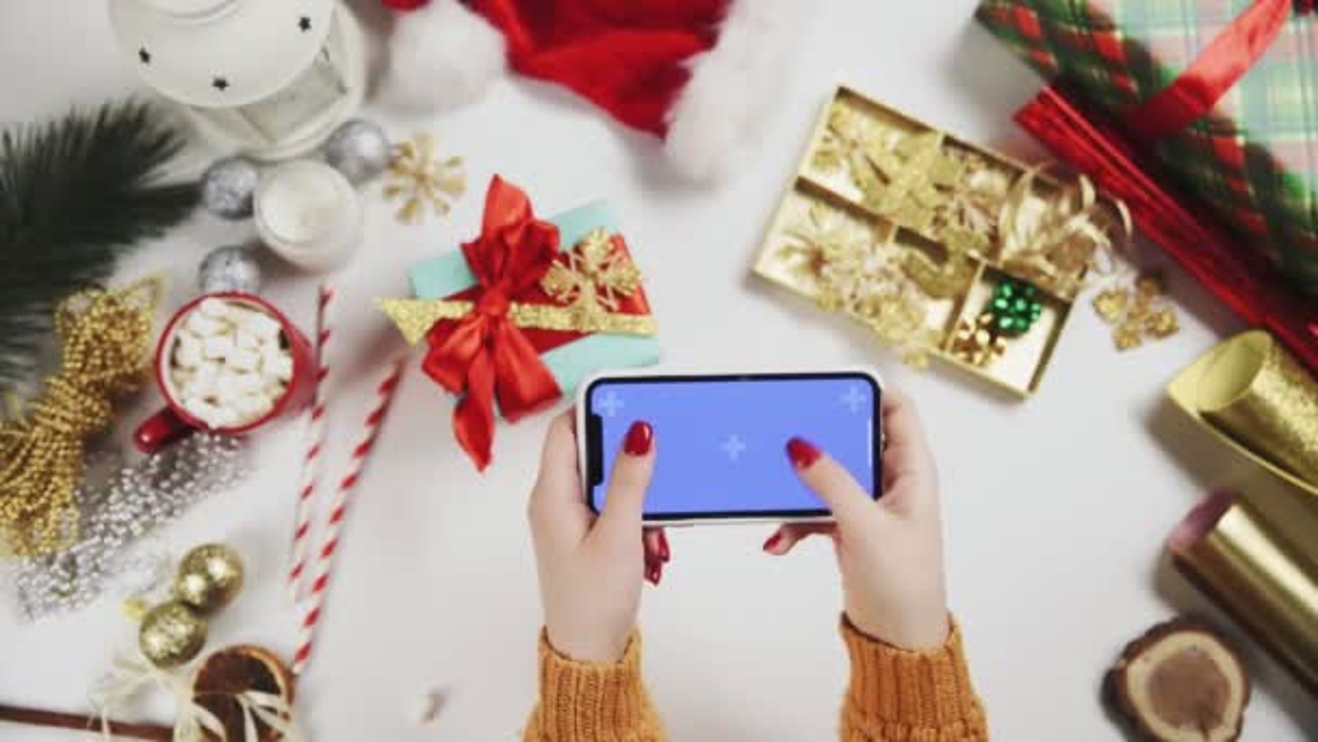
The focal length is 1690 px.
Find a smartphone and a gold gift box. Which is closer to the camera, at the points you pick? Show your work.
Smartphone: at (731, 439), depth ≈ 85.4 cm
Gold gift box: at (915, 239), depth ≈ 102.2 cm
Compare the depths: 85.4 < 102.2
Closer to the camera: smartphone
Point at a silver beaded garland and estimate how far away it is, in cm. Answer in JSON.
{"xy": [126, 521], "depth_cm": 97.6}
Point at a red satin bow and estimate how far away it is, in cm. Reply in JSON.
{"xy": [488, 326], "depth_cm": 96.1}
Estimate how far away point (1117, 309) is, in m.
1.017
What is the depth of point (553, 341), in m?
0.979
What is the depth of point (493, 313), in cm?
96.2
